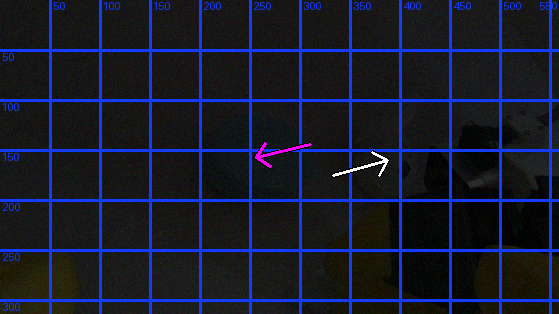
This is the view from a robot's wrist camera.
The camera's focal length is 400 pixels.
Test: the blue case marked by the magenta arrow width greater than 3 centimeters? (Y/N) Y
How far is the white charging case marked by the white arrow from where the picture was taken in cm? 26.6 centimeters
